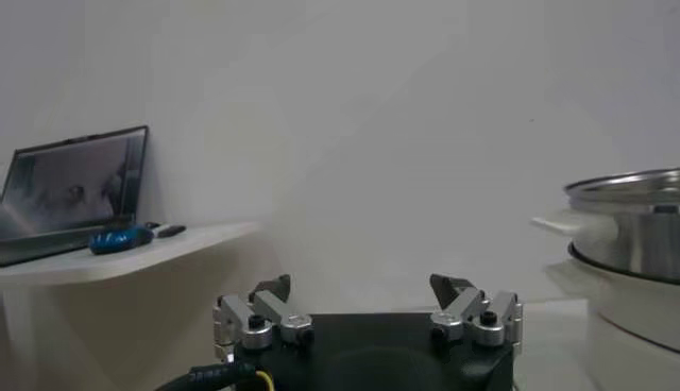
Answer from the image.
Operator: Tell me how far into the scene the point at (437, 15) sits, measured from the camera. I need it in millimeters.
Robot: Looks like 629 millimeters.
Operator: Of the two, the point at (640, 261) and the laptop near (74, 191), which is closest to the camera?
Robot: The nearer one is the point at (640, 261).
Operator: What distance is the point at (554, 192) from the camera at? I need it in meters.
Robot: It's roughly 0.614 meters from the lens.
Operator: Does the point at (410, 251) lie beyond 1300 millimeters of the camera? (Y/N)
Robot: N
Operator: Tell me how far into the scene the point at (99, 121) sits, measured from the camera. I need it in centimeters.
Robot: Somewhere near 75.7 centimeters.
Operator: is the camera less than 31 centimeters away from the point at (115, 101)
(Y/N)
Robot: N
